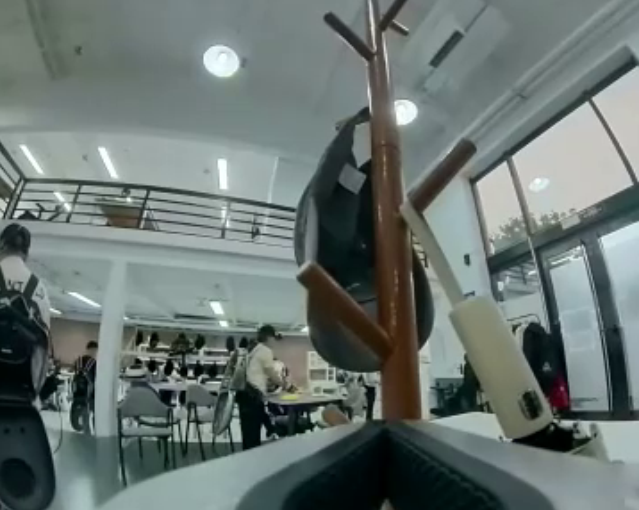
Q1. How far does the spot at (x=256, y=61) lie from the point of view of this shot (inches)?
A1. 151.3 in

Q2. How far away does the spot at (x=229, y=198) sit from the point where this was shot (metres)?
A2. 4.210 m

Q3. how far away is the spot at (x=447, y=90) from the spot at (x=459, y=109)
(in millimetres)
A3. 483 mm

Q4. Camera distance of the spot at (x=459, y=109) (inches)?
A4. 157.9 in

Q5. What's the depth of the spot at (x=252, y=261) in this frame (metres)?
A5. 3.802 m

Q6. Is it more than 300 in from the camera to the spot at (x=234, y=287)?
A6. no

